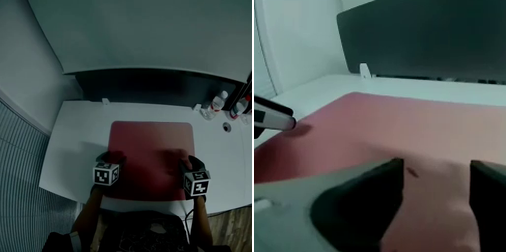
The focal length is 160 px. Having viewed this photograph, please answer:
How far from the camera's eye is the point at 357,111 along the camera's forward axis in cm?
36.9

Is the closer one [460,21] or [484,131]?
[484,131]

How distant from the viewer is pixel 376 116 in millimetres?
327

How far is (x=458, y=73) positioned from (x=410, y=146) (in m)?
0.243

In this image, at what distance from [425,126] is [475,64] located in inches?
7.92

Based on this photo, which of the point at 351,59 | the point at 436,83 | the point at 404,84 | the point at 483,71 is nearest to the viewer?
the point at 483,71

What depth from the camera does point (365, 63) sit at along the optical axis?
55.3cm

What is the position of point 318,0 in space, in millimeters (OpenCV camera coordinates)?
(-366, -604, 668)

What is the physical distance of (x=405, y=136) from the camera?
252 millimetres

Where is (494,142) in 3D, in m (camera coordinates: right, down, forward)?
(0.149, 0.031, 0.179)

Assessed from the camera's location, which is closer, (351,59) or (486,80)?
(486,80)

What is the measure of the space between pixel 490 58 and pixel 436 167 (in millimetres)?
270

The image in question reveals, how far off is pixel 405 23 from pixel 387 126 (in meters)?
0.277

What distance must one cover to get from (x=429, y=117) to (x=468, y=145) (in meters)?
0.096

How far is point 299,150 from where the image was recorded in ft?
0.965

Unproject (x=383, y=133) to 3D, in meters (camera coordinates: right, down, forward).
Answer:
(0.005, 0.012, 0.276)

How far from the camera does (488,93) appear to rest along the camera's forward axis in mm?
280

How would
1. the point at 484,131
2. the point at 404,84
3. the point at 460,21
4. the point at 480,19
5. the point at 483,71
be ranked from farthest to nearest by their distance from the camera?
the point at 404,84
the point at 483,71
the point at 460,21
the point at 480,19
the point at 484,131

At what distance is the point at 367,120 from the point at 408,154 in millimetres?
133

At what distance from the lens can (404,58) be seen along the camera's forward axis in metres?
0.425

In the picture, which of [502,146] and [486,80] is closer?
[502,146]

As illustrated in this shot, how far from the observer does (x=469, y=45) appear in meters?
0.277

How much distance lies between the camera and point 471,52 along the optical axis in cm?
28.4
